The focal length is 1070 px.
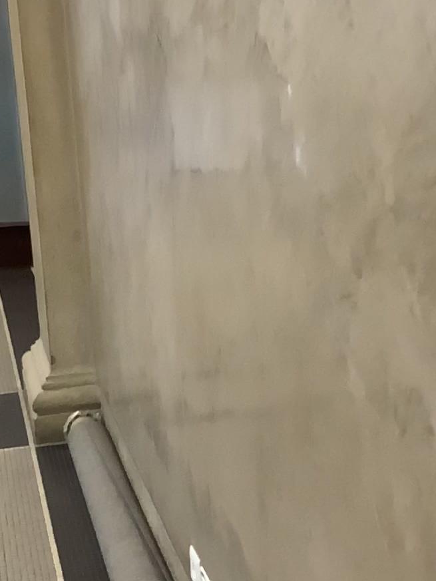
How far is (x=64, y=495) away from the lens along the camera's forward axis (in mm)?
3720

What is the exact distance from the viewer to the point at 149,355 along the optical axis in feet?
9.20

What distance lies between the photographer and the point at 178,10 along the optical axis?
6.92ft

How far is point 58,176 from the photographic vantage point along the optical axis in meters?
4.23

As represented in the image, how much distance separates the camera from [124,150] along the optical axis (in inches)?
116

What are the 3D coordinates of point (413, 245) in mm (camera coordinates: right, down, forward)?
(207, -47, 1125)

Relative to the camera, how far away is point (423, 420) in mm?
1144

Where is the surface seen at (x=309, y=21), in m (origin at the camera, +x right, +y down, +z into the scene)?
(0.12, -0.34, 1.37)

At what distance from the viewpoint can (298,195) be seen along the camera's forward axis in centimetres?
149

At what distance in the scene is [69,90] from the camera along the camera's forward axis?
3.75 m

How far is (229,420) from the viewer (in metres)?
2.03

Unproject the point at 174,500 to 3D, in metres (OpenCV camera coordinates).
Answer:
(-0.11, 0.53, 2.67)
